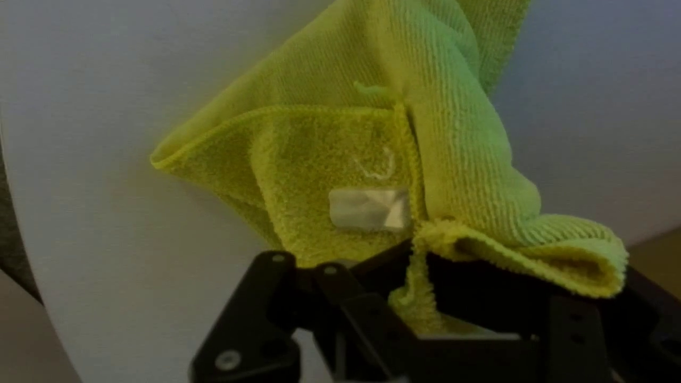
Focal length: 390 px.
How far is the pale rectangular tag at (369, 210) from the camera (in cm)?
18.1
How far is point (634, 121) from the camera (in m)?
0.209
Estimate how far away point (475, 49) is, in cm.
18.0
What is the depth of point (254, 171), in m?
0.202
